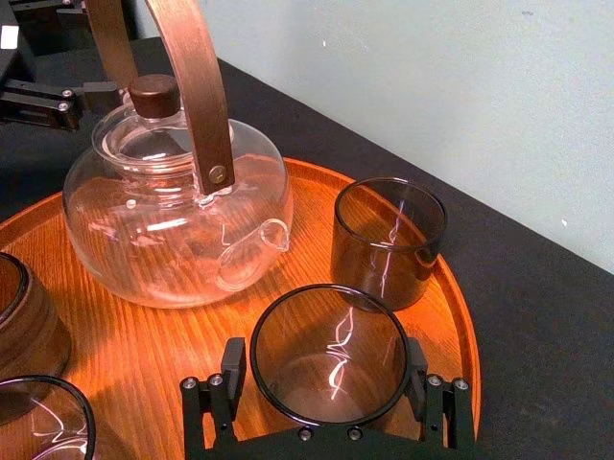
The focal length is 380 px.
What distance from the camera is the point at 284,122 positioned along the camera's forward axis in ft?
1.491

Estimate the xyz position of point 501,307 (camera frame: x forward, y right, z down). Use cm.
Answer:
(25.7, 13.1, 4.9)

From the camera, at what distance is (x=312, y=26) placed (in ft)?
1.431

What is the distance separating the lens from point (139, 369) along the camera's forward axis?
0.696ft

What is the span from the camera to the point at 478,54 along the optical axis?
30.5 cm

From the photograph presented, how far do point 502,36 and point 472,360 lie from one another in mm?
242

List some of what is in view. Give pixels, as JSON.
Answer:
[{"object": "glass", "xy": [328, 352]}]

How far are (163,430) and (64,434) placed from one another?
0.148 feet

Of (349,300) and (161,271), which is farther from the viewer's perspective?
(161,271)

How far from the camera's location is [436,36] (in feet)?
1.071

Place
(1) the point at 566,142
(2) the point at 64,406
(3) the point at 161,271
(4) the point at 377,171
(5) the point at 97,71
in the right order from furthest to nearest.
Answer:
1. (5) the point at 97,71
2. (4) the point at 377,171
3. (1) the point at 566,142
4. (3) the point at 161,271
5. (2) the point at 64,406

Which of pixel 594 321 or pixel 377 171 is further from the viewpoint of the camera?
pixel 377 171

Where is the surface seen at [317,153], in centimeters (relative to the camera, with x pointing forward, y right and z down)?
(40.2, 0.9, -8.7)

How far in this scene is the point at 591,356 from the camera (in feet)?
0.756

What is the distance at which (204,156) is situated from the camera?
18.0 cm

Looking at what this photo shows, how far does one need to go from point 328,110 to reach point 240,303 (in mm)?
310

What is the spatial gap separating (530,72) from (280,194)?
21.2 centimetres

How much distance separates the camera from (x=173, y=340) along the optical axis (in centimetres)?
22.6
